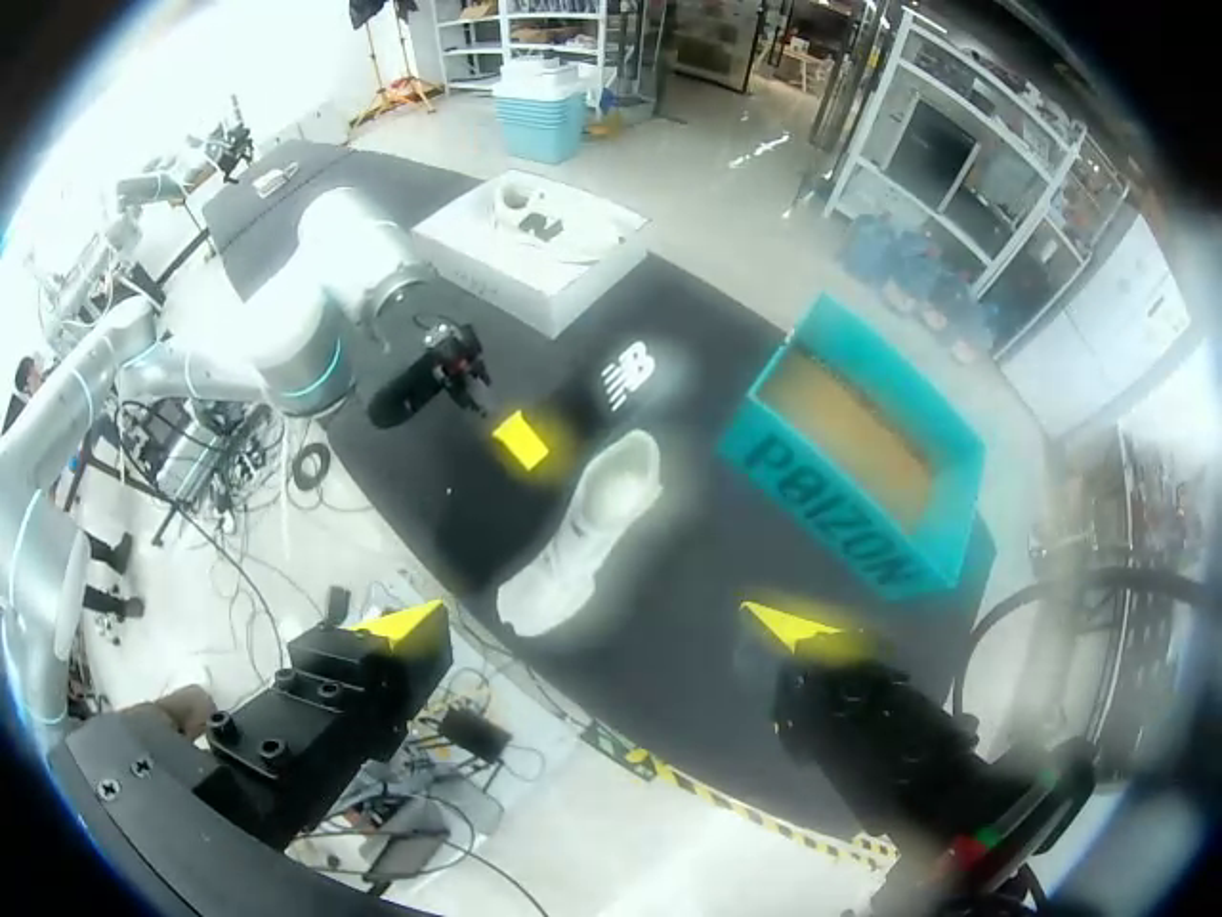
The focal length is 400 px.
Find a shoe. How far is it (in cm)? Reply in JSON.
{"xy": [617, 491], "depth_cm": 49.1}
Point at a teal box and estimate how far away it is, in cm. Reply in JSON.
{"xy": [913, 562], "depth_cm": 40.1}
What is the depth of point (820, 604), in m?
0.511
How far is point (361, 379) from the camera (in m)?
0.280
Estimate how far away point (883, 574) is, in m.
0.469
